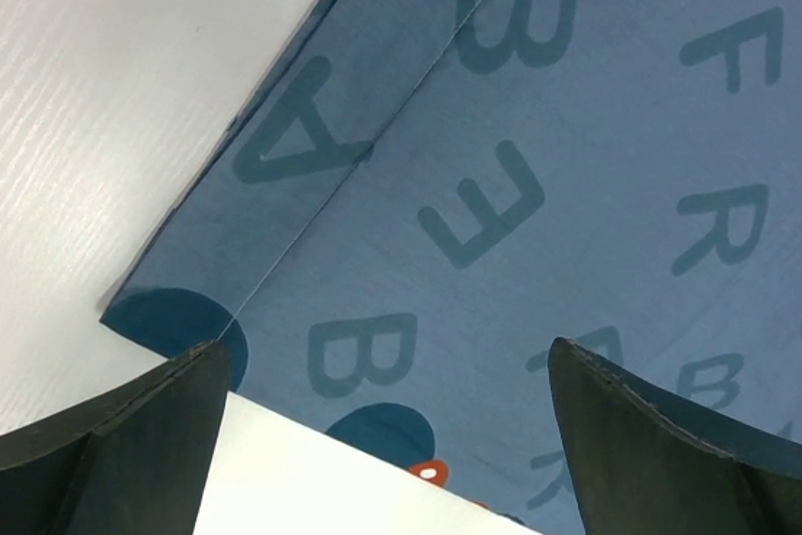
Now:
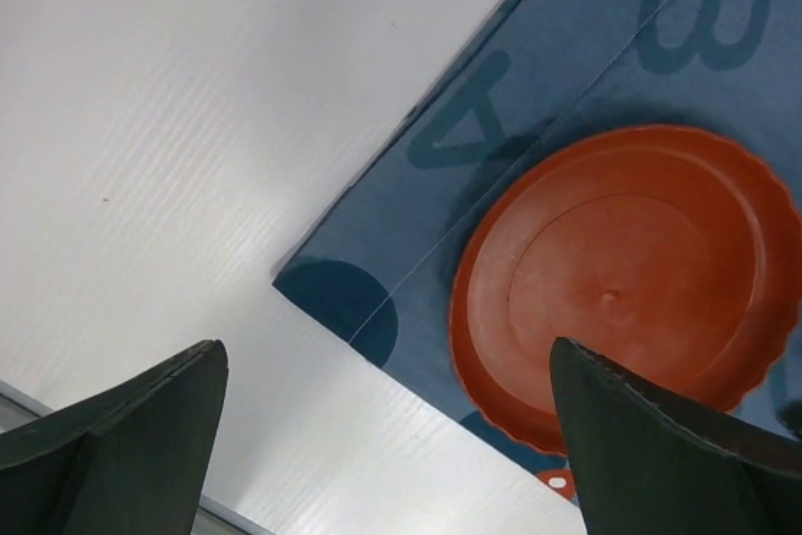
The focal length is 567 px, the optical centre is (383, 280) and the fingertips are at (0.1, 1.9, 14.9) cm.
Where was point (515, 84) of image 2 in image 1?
[339, 90]
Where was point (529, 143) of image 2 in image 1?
[362, 150]
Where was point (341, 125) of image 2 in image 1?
[154, 142]
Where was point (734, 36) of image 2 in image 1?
[547, 34]
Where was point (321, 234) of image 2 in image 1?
[149, 262]
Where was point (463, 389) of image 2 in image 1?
[324, 401]
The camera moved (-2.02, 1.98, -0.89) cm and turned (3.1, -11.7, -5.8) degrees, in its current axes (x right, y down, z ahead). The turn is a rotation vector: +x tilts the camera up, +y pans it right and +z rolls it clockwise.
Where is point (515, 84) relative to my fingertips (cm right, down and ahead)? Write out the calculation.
In image 1: (339, 90)
Lens distortion: small
Without the rotation = (339, 90) rotated by (-3.1, 11.7, 5.8) degrees = (473, 125)
Parallax in x = 473 - 515 = -42 px
Pixels from centre = 473 - 383 = 90 px
Depth = (focal length · move right - pixels from centre · move ahead) / parallax = (567 · (-2.02) - 90 · (-0.89)) / (-42) = (-1145.34 - (-80.1)) / (-42) = -1065.24 / (-42) = 25.4 cm
Right of the camera = (x - centre x) · depth / focal length = (515 - 383) · 25.4 / 567 = 5.9 cm
Down from the camera = (y - centre y) · depth / focal length = (84 - 280) · 25.4 / 567 = -8.8 cm
From the fingertips = (right, down, depth) - fingertips = (5.9, -8.8, 25.4) - (0.1, 1.9, 14.9) = (5.8, -10.7, 10.5) cm
Between the fingers? no
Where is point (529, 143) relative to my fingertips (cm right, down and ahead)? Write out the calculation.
In image 1: (362, 150)
Lens distortion: small
Without the rotation = (362, 150) rotated by (-3.1, 11.7, 5.8) degrees = (490, 185)
Parallax in y = 185 - 143 = 42 px
Pixels from centre = 185 - 280 = -95 px
Depth = (focal length · move down - pixels from centre · move ahead) / parallax = (567 · 1.98 - (-95) · (-0.89)) / 42 = (1122.66 - 84.55) / 42 = 1038.11 / 42 = 24.7 cm
Right of the camera = (x - centre x) · depth / focal length = (529 - 383) · 24.7 / 567 = 6.4 cm
Down from the camera = (y - centre y) · depth / focal length = (143 - 280) · 24.7 / 567 = -6.0 cm
From the fingertips = (right, down, depth) - fingertips = (6.4, -6.0, 24.7) - (0.1, 1.9, 14.9) = (6.3, -7.9, 9.8) cm
Between the fingers? no
